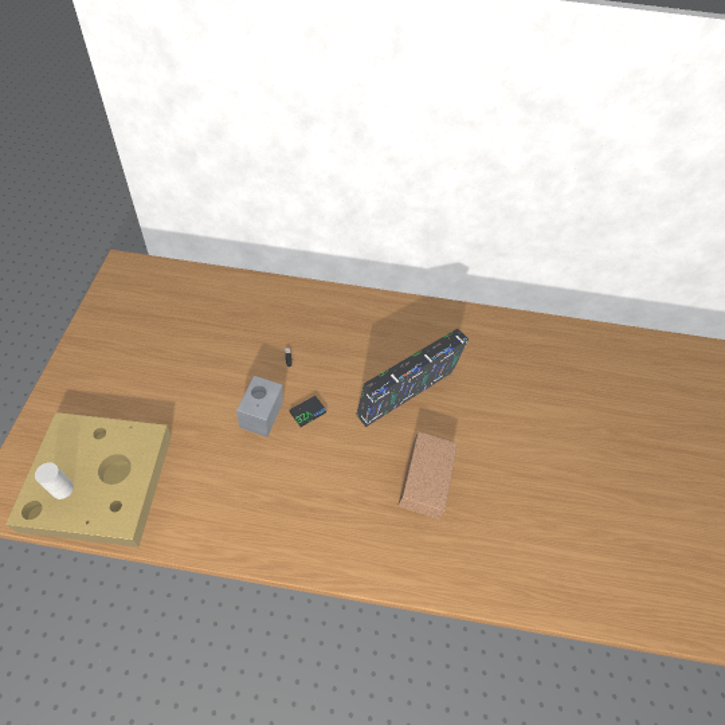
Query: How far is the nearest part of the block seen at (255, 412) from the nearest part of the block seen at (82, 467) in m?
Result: 0.12
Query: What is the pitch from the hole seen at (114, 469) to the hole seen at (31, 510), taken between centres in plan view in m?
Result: 0.12
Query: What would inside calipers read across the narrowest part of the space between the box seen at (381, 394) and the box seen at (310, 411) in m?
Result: 0.05
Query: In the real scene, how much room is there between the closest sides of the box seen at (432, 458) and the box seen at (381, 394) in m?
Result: 0.07
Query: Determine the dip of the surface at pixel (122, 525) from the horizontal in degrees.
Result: 0
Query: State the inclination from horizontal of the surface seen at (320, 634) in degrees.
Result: 0
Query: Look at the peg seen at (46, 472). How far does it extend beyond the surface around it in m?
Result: 0.06
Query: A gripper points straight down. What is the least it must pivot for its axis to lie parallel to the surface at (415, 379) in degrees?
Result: 1
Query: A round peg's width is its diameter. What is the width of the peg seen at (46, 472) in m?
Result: 0.03
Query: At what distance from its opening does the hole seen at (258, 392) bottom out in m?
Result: 0.02
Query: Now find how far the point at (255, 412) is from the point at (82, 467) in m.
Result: 0.28
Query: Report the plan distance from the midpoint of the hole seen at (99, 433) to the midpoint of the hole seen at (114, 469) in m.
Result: 0.07
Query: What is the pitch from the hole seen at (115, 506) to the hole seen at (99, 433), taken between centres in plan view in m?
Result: 0.13
